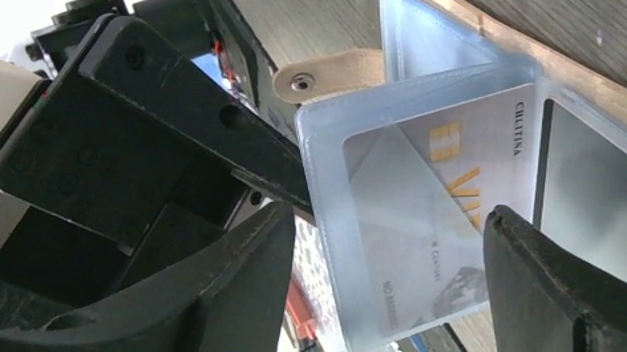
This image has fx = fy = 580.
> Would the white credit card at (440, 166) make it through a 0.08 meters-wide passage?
yes
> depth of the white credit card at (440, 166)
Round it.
approx. 16 centimeters
